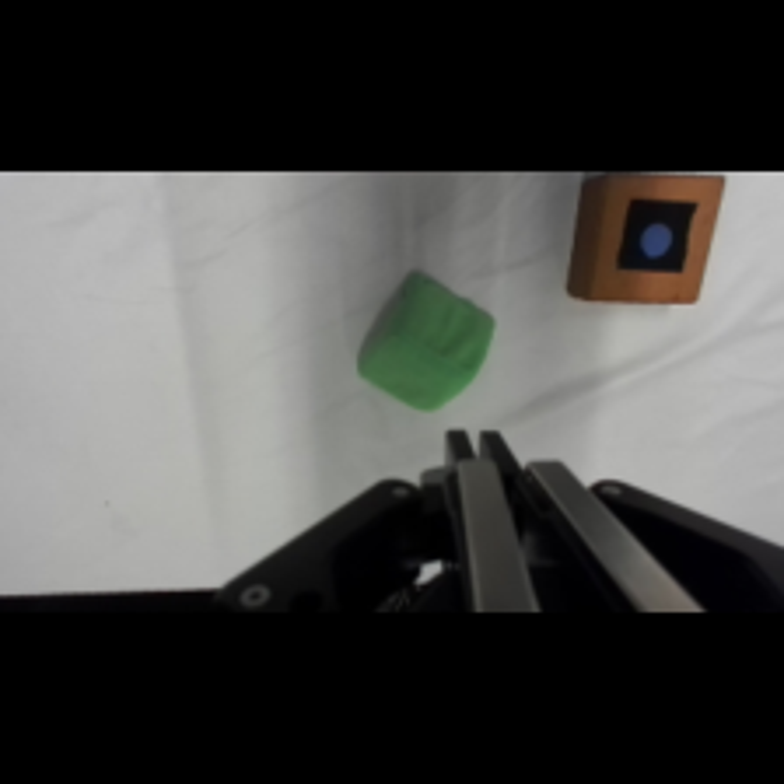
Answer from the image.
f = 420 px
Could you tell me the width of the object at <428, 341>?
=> Around 8.9 centimetres
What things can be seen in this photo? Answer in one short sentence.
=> There is a green block, an orange-brown block and a black and grey gripper over a white cloth.
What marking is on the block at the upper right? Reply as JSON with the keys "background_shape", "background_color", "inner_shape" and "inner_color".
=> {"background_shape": "square", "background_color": "black", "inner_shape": "circle", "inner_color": "blue"}
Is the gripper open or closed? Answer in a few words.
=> Closed, or nearly closed.
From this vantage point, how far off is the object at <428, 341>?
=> Around 33.6 centimetres
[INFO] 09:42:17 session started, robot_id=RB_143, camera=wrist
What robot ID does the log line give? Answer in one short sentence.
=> The robot ID in the log line is RB_143.
